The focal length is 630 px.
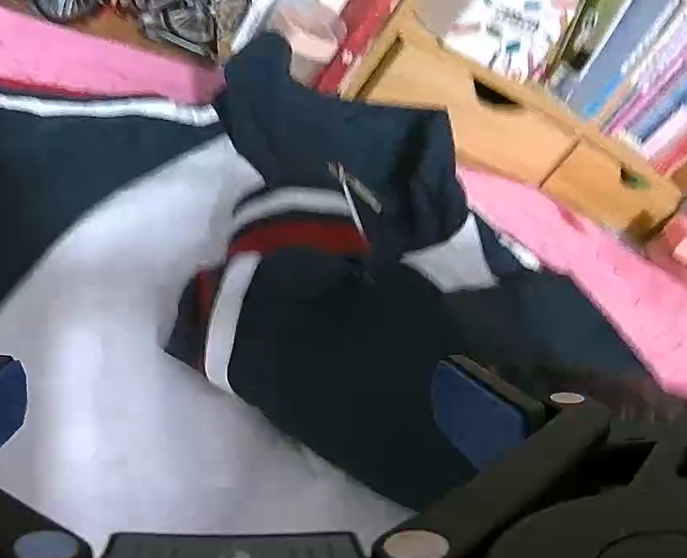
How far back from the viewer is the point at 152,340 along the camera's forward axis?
0.23m

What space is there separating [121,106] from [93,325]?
0.13m

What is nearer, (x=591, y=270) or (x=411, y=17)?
(x=411, y=17)

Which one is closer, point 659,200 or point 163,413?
point 163,413

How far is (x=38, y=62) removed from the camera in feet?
1.01

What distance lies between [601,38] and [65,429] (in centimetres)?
58.5

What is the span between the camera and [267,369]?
227 mm

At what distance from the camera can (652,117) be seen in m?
0.65

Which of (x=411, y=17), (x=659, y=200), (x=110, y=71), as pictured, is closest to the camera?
(x=110, y=71)

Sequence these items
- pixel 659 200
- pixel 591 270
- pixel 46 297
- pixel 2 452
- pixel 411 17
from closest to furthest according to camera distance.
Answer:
pixel 2 452
pixel 46 297
pixel 411 17
pixel 591 270
pixel 659 200

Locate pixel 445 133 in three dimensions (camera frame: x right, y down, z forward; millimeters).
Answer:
(71, -97, 421)

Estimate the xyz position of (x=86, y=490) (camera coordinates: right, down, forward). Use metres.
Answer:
(-0.078, 0.069, 0.179)

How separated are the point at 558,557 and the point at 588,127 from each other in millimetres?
603

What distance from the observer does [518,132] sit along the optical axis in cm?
54.8

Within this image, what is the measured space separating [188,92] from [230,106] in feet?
0.18

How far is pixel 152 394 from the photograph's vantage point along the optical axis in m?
0.22

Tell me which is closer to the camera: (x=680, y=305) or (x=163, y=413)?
(x=163, y=413)

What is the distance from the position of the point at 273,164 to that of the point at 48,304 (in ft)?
0.56

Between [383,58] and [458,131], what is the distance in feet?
0.33

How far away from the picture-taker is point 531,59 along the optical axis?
0.51 metres

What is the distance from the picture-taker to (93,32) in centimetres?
37.1

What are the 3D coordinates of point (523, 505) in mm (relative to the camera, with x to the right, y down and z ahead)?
(23, 28, 73)

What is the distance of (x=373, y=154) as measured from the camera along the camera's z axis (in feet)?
1.38
